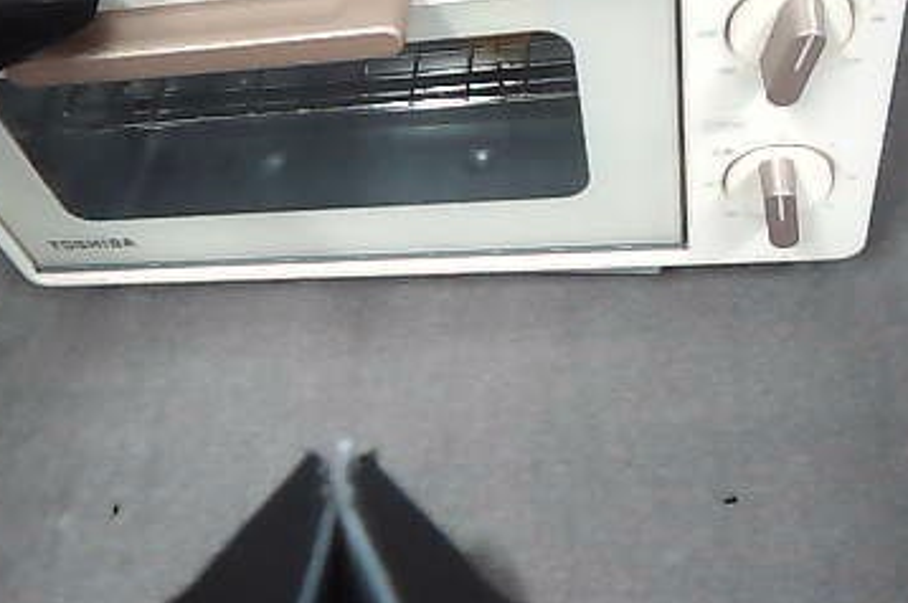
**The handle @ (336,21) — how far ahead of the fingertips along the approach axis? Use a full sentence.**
The axial distance from the jaws to the handle @ (336,21) is 233 mm.

